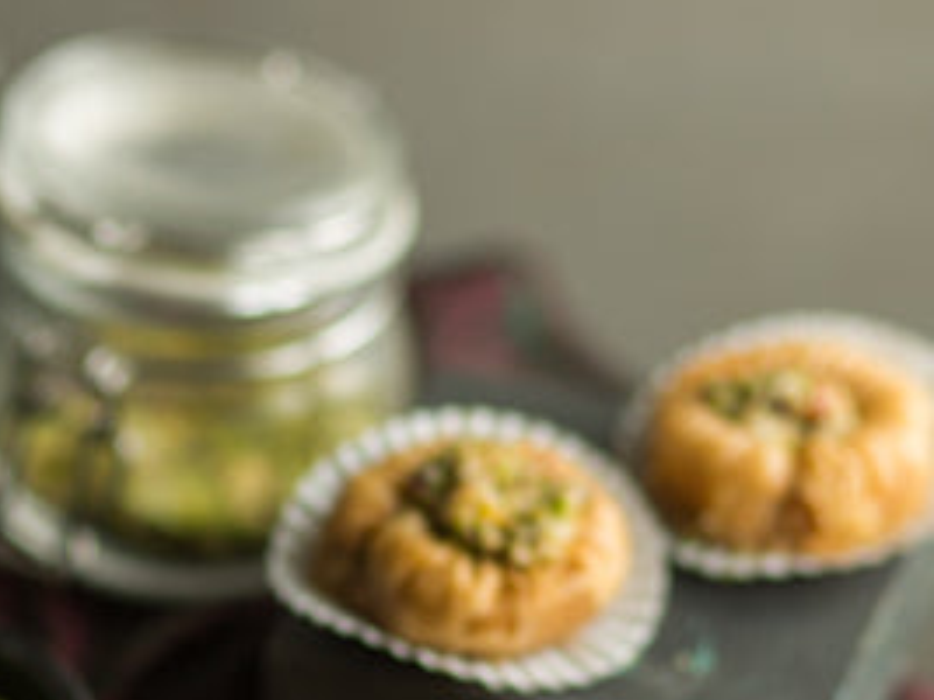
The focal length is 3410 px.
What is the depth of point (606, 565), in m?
0.62
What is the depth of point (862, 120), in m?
0.89
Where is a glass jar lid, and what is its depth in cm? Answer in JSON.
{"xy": [194, 180], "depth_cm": 67.8}
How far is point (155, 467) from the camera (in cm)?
67.8
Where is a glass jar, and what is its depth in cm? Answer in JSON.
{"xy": [183, 302], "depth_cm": 65.7}
